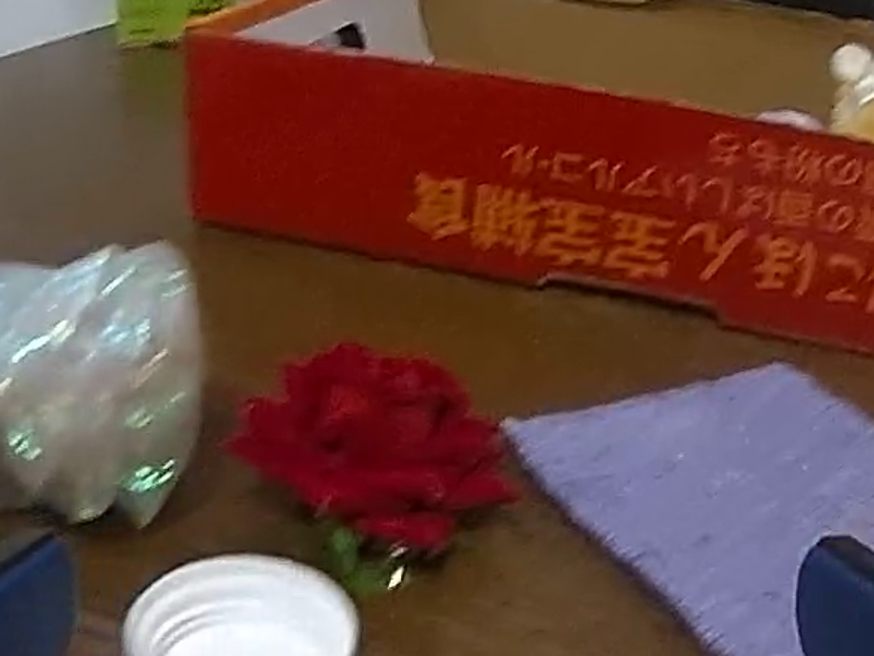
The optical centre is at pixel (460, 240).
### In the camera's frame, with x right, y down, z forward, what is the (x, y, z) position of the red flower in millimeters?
(-13, 34, 230)

